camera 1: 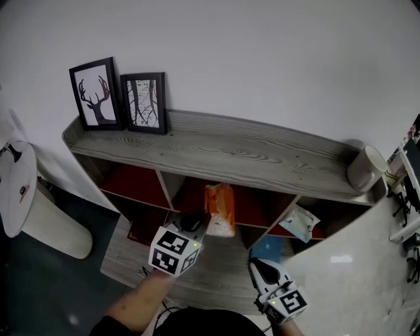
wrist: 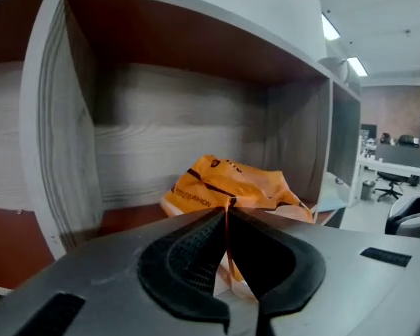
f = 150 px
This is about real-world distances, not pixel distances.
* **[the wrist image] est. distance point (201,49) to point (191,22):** 4.8 cm
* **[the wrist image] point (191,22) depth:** 7.8 cm
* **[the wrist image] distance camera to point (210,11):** 6.8 cm
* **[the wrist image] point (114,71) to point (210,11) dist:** 14.9 cm
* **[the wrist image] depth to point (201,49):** 12.3 cm
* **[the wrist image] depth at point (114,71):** 15.1 cm
